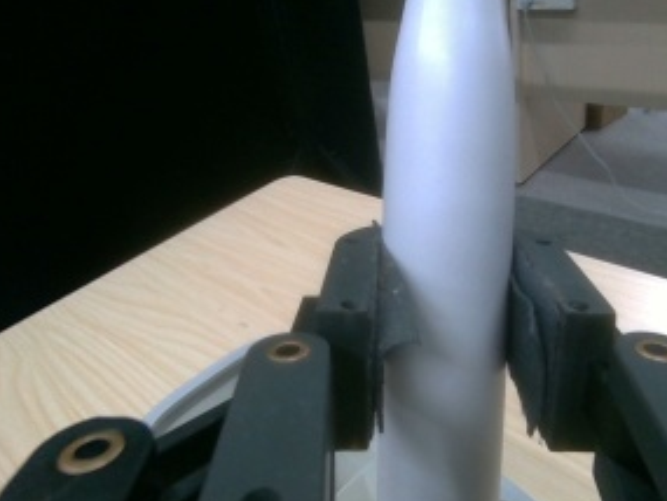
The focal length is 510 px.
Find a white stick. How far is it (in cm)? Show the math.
Position in the image: (452, 111)
Edge pixels: (386, 232), (512, 235)
Span in the image = √((512 − 386)² + (235 − 232)²) = 126 px
True span ≈ 2.2 cm
Distance from the camera = focal length × true span ÷ span in the image = 510 × 2.2 ÷ 126 = 8.9 cm
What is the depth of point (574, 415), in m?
0.074
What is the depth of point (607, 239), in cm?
147.1
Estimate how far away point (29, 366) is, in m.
0.385
